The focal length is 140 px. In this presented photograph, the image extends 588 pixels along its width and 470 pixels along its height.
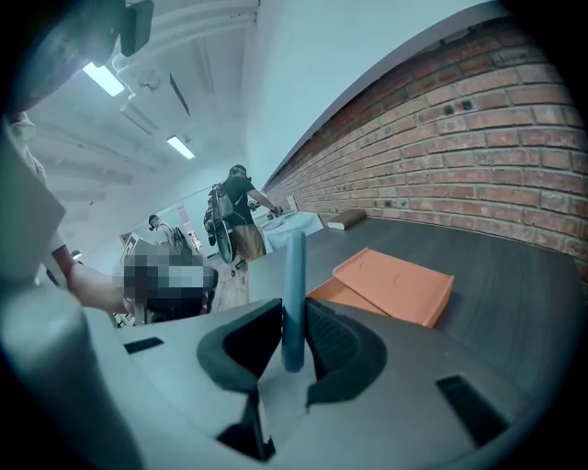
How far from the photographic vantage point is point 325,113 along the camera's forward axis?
1.987 ft

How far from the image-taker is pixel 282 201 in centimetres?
260.4

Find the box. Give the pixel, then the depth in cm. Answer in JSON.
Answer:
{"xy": [396, 286], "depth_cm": 23.1}

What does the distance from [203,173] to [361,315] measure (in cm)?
468.8

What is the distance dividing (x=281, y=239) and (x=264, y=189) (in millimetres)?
2765

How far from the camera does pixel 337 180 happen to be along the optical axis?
95.7cm

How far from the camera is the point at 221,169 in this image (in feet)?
11.890

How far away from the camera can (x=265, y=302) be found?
9.5 centimetres

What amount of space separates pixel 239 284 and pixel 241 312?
7.666ft

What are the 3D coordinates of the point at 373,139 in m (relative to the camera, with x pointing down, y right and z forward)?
(-0.463, 0.394, 0.558)

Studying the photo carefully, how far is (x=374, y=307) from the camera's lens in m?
0.268

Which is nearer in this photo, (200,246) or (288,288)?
(288,288)

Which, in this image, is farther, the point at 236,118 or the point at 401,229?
the point at 236,118

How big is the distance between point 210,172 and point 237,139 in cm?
120.6

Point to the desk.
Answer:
[514,267]

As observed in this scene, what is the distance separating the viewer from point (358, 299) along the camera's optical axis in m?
0.309

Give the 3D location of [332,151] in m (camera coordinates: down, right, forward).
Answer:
(-0.560, 0.266, 0.871)

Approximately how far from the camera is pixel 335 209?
112.8 cm

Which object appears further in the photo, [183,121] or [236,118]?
[236,118]
